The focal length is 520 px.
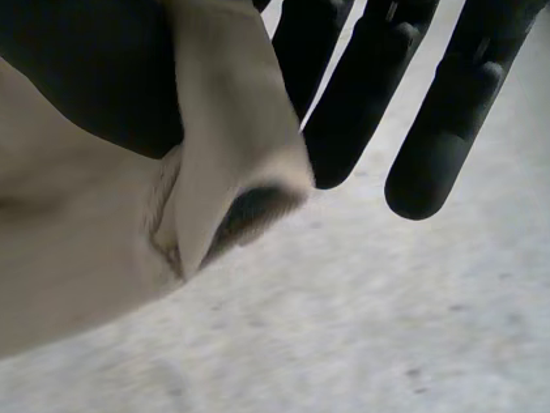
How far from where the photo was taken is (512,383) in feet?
2.483

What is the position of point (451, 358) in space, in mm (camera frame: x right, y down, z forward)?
(245, 212, 722)

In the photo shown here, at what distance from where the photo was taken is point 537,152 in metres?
1.004

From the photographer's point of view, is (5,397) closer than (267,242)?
Yes

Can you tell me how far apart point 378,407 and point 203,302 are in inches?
10.13

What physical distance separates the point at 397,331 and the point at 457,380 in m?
0.114

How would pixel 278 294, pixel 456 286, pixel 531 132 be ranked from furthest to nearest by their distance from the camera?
pixel 531 132
pixel 456 286
pixel 278 294

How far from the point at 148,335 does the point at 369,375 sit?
285 mm

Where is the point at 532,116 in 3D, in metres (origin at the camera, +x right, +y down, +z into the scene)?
(0.517, -0.180, 1.045)

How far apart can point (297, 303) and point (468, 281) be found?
307 mm

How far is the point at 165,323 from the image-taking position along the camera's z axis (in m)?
0.555

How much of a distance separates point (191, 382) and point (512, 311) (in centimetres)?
53.3

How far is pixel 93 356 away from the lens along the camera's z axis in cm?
51.0

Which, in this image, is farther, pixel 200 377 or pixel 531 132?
pixel 531 132

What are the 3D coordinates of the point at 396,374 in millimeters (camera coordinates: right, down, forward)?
(157, 217, 671)

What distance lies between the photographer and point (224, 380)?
562mm

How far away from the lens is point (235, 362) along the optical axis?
0.576 metres

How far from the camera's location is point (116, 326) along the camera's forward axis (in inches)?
20.88

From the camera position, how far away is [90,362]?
506 mm

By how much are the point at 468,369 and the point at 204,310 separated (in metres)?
0.396

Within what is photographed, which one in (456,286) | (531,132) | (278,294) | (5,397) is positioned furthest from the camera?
(531,132)

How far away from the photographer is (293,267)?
0.656m
